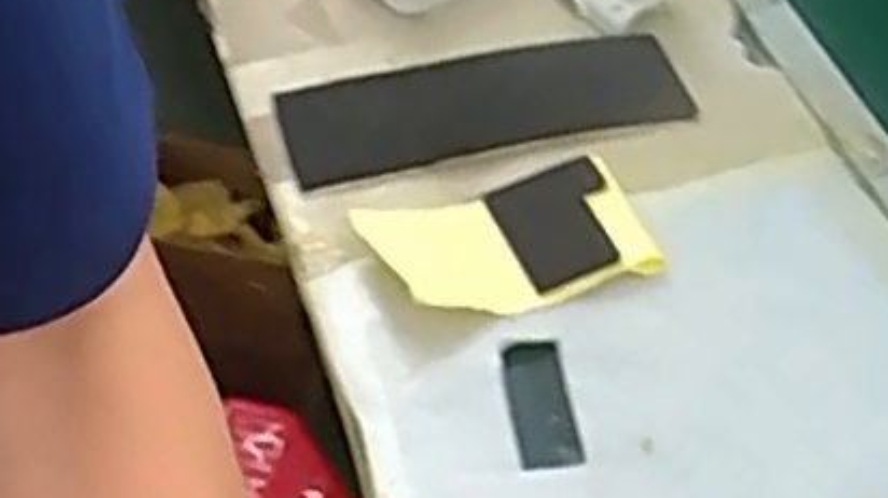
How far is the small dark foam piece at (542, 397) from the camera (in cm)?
83.7
